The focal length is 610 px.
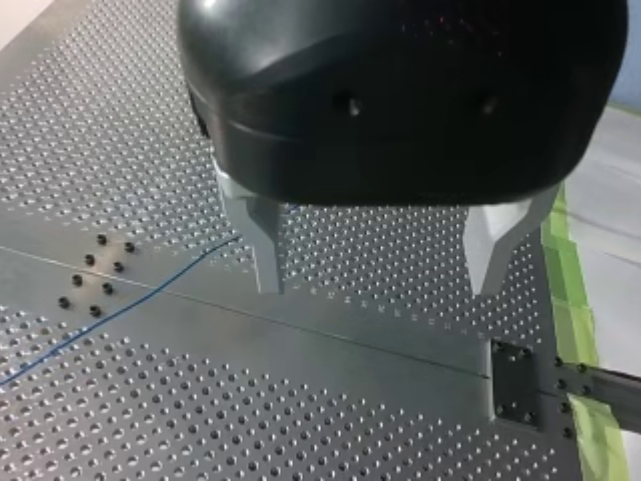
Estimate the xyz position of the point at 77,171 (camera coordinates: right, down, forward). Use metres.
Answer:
(-0.288, -0.082, 0.732)

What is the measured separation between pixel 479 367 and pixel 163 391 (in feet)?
1.10

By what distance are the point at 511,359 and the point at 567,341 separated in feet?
0.30

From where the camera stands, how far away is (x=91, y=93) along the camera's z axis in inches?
32.92

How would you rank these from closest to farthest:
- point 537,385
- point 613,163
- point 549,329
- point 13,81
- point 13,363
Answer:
point 13,363 < point 537,385 < point 549,329 < point 13,81 < point 613,163

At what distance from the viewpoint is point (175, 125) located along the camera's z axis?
831 millimetres

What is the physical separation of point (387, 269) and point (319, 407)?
0.21m

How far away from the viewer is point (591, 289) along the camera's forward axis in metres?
0.79

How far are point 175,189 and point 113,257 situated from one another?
130 mm

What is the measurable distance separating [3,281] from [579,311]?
2.152 ft

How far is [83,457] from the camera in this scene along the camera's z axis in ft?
1.66

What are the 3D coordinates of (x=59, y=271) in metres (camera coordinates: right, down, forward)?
(-0.267, 0.032, 0.629)

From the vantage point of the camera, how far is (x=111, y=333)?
0.59m

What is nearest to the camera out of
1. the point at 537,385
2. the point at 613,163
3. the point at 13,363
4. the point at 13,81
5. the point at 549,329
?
the point at 13,363

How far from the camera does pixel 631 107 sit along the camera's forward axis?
1266 mm

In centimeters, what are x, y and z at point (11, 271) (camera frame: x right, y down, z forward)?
(-30.9, 3.1, 61.6)

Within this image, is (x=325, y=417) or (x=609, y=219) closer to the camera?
(x=325, y=417)

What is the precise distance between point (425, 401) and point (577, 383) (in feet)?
0.62

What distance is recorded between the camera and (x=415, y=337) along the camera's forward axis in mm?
671

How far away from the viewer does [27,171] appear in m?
0.71

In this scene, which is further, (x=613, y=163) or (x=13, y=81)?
(x=613, y=163)

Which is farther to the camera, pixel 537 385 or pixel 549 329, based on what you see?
pixel 549 329

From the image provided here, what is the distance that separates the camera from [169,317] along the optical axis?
619 millimetres
